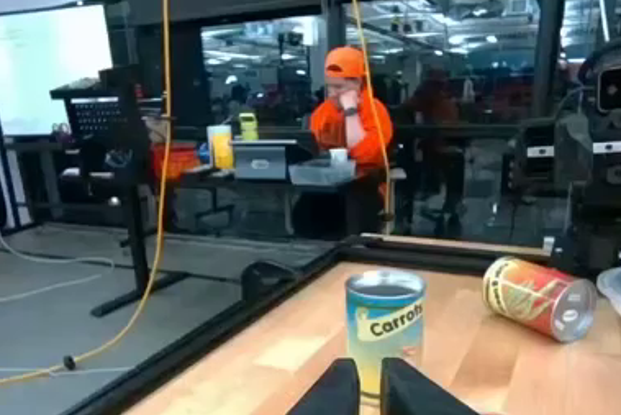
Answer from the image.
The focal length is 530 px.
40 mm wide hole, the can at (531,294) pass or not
No.
